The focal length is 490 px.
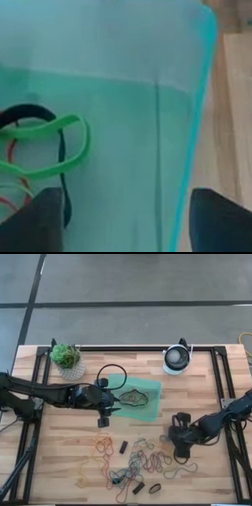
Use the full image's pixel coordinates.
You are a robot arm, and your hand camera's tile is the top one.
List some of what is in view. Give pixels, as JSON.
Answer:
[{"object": "translucent green plastic bin", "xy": [192, 90]}]

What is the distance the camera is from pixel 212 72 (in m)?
0.318

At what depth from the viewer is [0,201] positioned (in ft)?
0.909

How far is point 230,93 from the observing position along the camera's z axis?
0.309 m

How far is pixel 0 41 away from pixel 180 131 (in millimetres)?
131

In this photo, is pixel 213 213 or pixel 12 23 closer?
pixel 213 213

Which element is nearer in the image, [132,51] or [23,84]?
[132,51]

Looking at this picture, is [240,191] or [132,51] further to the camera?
[132,51]

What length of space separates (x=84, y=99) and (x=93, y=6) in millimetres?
64

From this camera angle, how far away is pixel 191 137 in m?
0.279

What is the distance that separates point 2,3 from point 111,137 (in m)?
0.104

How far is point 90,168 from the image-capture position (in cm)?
28.8

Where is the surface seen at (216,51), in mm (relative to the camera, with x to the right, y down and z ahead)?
(59, -49, 327)

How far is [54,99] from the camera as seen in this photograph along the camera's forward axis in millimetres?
316

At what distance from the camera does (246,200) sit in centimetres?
27.1

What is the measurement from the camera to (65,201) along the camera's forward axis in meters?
0.272

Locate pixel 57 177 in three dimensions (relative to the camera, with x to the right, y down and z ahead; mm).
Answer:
(-41, 30, 284)
